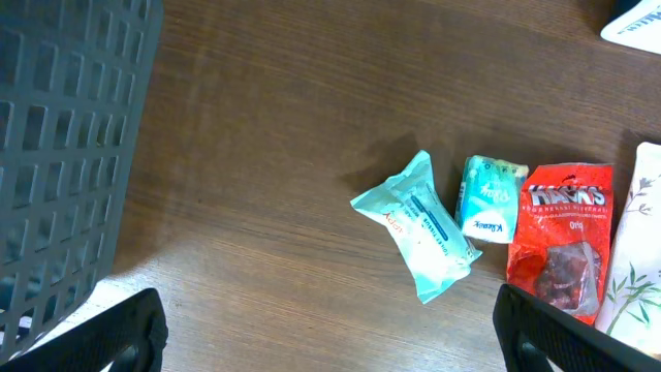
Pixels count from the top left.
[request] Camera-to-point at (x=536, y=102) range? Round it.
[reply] Measured from the camera, the point at (x=536, y=102) is 33 cm away.
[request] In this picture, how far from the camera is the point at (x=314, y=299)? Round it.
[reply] The distance from the camera to the point at (x=314, y=299) is 36 cm.
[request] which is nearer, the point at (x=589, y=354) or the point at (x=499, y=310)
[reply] Of the point at (x=589, y=354) and the point at (x=499, y=310), the one in front from the camera's view is the point at (x=589, y=354).
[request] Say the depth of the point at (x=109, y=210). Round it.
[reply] The point at (x=109, y=210) has a depth from the camera of 32 cm.
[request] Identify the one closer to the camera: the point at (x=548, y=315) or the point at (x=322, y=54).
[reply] The nearer to the camera, of the point at (x=548, y=315) and the point at (x=322, y=54), is the point at (x=548, y=315).
